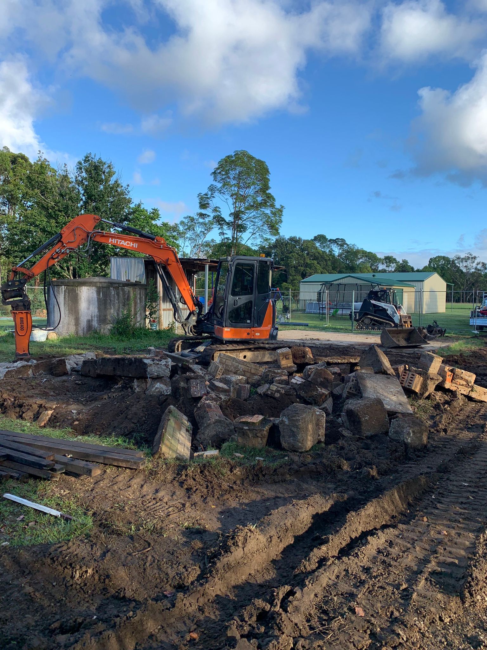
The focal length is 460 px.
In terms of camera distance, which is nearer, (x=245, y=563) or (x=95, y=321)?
(x=245, y=563)

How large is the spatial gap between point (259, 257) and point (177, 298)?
689 centimetres

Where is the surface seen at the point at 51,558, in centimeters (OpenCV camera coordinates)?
(-137, 166, 326)

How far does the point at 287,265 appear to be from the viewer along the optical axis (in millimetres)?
62438

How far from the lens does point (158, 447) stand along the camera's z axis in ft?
18.0

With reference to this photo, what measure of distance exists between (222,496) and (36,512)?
5.56ft

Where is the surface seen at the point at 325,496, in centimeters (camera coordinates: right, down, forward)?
(79, 166, 442)

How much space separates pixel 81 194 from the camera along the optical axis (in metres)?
24.2

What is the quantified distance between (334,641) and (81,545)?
6.53 ft

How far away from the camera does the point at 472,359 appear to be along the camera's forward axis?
1392 centimetres

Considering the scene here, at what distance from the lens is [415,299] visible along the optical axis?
111ft

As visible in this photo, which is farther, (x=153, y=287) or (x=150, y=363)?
(x=153, y=287)

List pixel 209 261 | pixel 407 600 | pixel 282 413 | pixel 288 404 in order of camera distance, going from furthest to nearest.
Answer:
pixel 209 261 > pixel 288 404 > pixel 282 413 > pixel 407 600

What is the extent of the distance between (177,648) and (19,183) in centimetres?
3430

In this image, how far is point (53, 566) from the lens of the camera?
319 cm

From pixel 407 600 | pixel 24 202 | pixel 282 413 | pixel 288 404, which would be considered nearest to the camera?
pixel 407 600

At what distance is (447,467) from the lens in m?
5.32

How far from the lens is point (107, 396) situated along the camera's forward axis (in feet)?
26.1

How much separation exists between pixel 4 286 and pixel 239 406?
26.1ft

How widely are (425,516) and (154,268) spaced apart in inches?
711

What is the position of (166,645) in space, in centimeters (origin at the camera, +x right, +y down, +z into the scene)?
(-42, 174, 249)

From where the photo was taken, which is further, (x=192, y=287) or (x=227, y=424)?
(x=192, y=287)

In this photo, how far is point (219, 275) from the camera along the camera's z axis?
485 inches
